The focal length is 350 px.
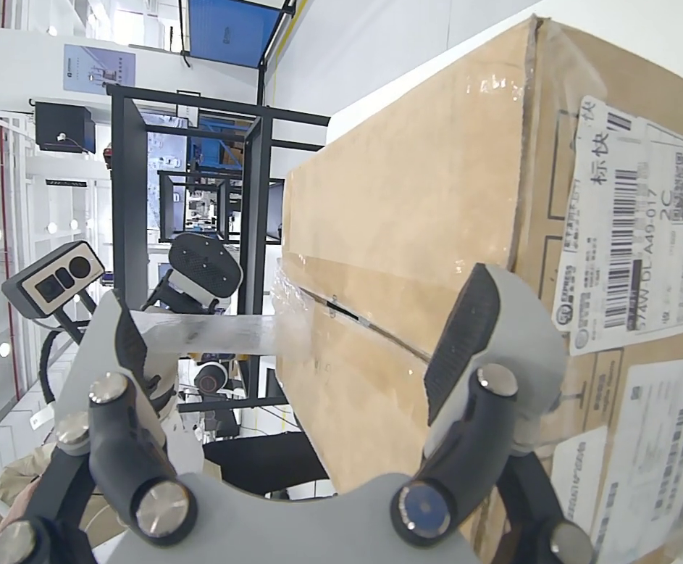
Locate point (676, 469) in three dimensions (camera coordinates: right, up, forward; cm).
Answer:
(15.9, -8.9, 17.2)

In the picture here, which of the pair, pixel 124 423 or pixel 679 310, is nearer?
pixel 124 423

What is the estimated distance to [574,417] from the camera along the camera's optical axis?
0.13 meters

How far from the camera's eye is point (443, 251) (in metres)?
0.13

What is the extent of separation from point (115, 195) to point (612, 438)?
86.3 cm

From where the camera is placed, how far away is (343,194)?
0.22 m

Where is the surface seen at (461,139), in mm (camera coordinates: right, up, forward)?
(41, 48, 122)

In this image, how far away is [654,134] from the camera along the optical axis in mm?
126

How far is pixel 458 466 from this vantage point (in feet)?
0.23

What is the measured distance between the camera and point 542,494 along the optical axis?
0.08 meters

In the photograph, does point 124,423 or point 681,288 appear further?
point 681,288

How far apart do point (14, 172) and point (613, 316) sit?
541.3cm

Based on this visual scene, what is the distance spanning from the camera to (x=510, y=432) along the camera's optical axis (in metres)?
0.08

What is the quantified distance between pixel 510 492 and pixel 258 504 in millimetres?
58

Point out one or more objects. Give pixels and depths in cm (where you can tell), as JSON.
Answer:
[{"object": "clear tape", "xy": [234, 336]}, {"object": "shipping label", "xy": [647, 235], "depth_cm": 13.3}]

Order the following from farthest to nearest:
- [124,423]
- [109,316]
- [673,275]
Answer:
1. [673,275]
2. [109,316]
3. [124,423]

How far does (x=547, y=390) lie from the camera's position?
8.2 centimetres

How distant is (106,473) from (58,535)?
0.02 m
